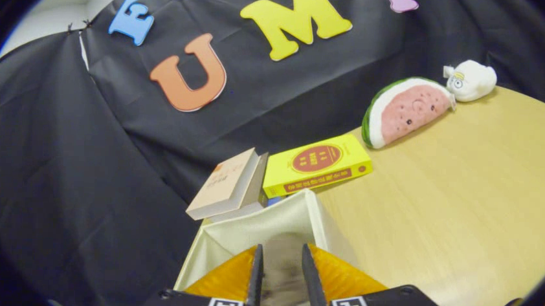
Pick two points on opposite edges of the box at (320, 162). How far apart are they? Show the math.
Real span ≈ 26.8 cm
Edges: (264, 178), (365, 151)
Span in the image = √((365 - 264)² + (178 - 151)²) = 105 px
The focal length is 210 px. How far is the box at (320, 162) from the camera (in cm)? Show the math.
Distance from the camera = focal length × real span / span in the image = 210 × 26.8 / 105 = 53.6 cm
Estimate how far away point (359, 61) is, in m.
0.706
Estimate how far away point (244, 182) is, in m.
0.523
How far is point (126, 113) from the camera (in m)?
0.756
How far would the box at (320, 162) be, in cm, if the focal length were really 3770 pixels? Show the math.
Distance from the camera = focal length × real span / span in the image = 3770 × 26.8 / 105 = 962.2 cm
